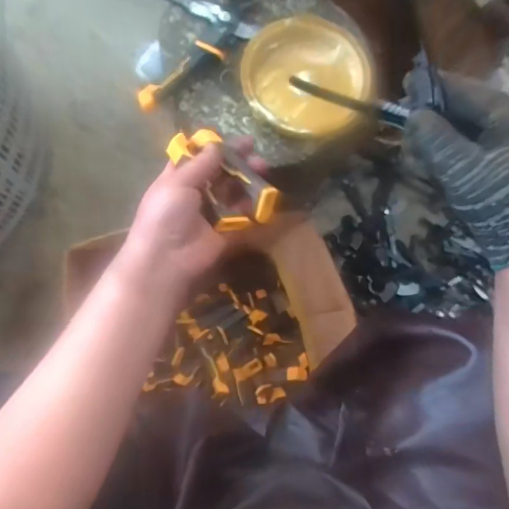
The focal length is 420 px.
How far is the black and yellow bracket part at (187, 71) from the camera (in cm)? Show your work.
Opposite edges: (138, 101), (231, 34)
True span ≈ 11.8 cm
Apparent span = sqrt((231 - 138)^2 + (101 - 34)^2) = 115 px
Distance = focal length * true span / apparent span = 420 * 11.8 / 115 = 43.1 cm
